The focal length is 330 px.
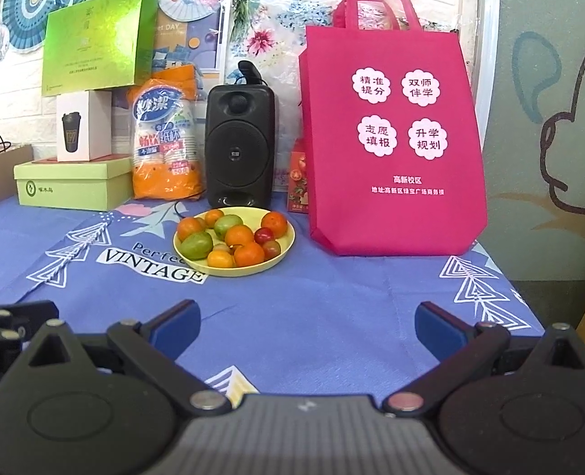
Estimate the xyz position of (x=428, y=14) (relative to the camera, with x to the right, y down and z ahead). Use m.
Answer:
(0.281, -0.464, 0.547)

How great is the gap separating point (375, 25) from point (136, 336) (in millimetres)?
684

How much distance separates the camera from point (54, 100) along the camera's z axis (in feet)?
2.107

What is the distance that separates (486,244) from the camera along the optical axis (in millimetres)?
749

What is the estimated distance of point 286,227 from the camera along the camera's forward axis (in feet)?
1.712

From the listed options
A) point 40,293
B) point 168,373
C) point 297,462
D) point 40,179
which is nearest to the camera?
point 297,462

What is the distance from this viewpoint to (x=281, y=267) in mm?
462

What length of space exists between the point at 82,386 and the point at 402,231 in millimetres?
487

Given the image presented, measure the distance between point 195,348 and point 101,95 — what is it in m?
0.583

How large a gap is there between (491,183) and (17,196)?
3.791 ft

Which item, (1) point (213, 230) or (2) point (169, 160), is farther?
(2) point (169, 160)

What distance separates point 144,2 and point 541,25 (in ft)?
2.884

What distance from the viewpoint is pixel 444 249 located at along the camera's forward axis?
19.59 inches

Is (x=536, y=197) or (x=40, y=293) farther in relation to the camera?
(x=536, y=197)

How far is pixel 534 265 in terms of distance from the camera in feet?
2.527

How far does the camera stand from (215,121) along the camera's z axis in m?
0.553

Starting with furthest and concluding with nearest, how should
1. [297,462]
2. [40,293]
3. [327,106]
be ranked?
[327,106] > [40,293] > [297,462]

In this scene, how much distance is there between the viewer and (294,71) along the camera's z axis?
62.0 cm

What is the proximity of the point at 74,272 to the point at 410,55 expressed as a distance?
65.3 centimetres

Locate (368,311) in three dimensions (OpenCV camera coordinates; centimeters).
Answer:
(8.9, 8.7, 38.4)

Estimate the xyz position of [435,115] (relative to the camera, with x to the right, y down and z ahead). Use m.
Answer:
(0.243, -0.208, 0.511)

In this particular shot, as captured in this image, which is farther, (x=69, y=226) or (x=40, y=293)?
(x=69, y=226)

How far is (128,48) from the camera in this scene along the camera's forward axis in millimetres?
520
